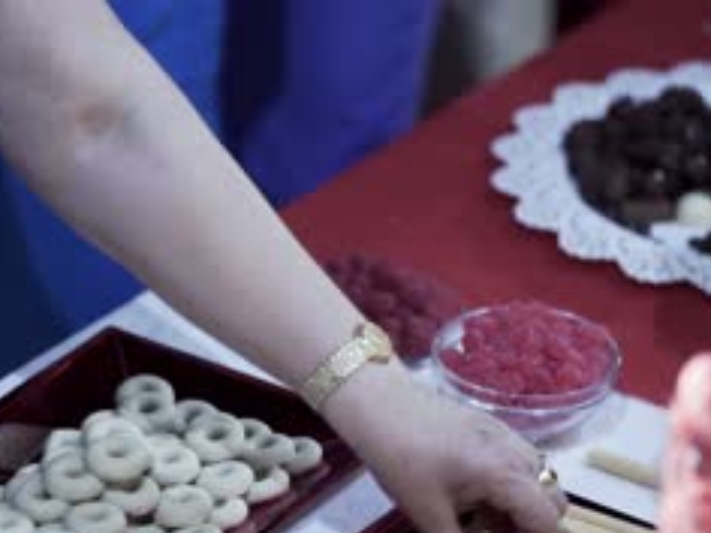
Q1. How far does the glass bowl at (528, 402) lie from the point of view of this shot?
A. 36.8 ft B. 11.7 ft C. 20.8 ft D. 6.6 ft
A1. D

Q2. what is distance of the red serving tray at (94, 389) to the camera
A. 3.2 ft B. 6.8 ft C. 4.7 ft D. 10.0 ft
A2. B

Q3. checking depth order, the gold wristwatch or the white lace doily nearer the camera?
A. the white lace doily B. the gold wristwatch
A3. B

Q4. Of the point at (637, 311) and the point at (263, 91), which lies nearer to the camera?
A. the point at (637, 311) B. the point at (263, 91)
A4. A

